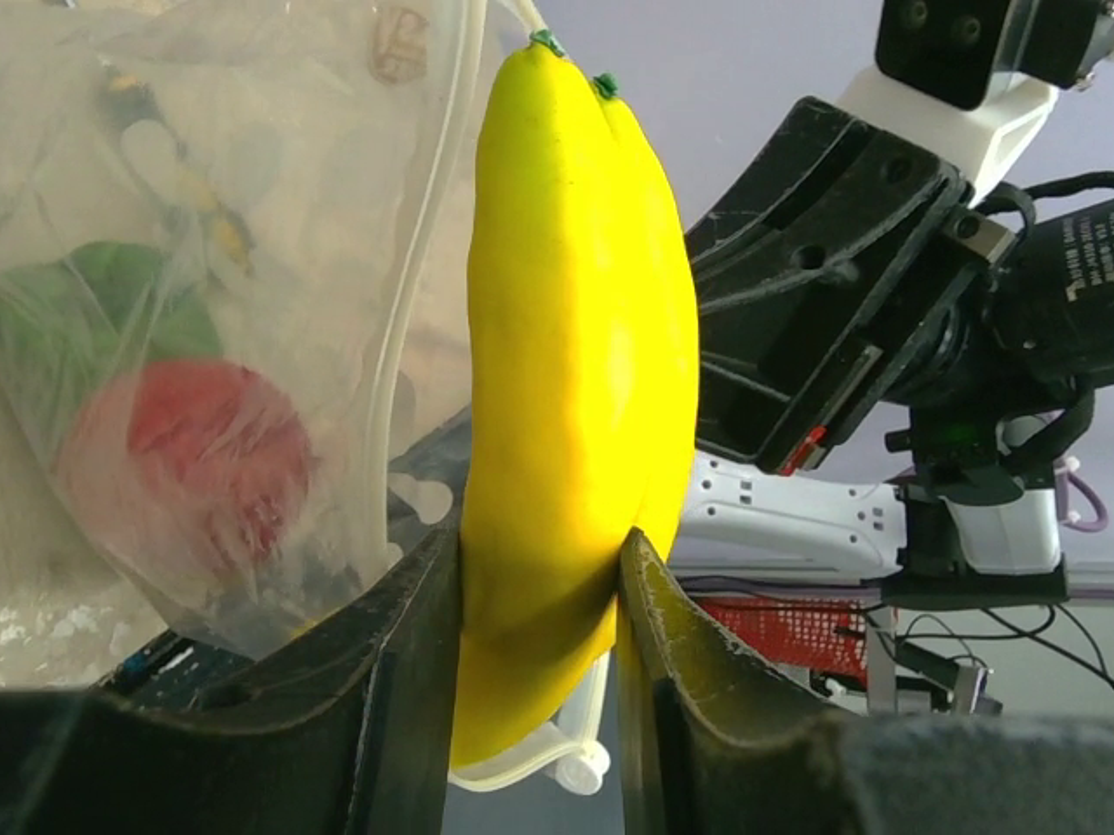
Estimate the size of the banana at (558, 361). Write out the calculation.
Real size ~ 12.0 cm
Edges: (546, 719), (569, 61)
Size in pixels = sqrt((569 - 546)**2 + (719 - 61)**2) = 658 px
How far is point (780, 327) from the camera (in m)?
0.23
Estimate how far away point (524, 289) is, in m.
0.12
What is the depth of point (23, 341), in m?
0.29
